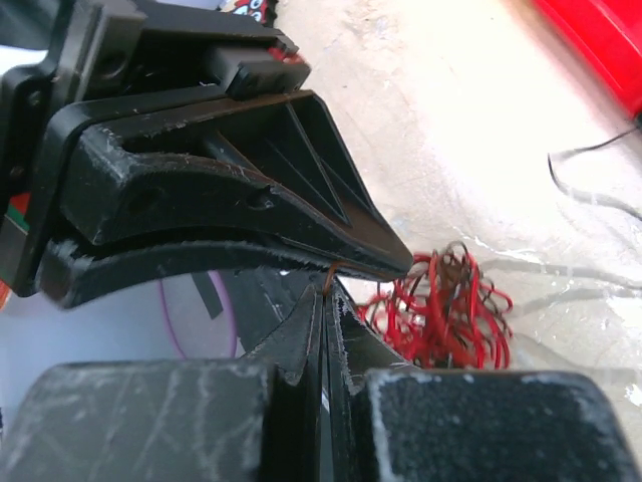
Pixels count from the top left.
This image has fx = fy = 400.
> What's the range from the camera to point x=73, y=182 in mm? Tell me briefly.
About 76 millimeters from the camera.
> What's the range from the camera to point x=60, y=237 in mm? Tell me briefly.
About 89 millimeters from the camera.
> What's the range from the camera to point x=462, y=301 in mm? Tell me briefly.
About 275 millimeters from the camera.
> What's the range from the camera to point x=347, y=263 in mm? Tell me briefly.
About 144 millimeters from the camera.
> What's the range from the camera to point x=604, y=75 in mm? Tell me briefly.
About 241 millimeters from the camera.
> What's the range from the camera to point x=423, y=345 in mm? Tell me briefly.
About 277 millimeters from the camera.
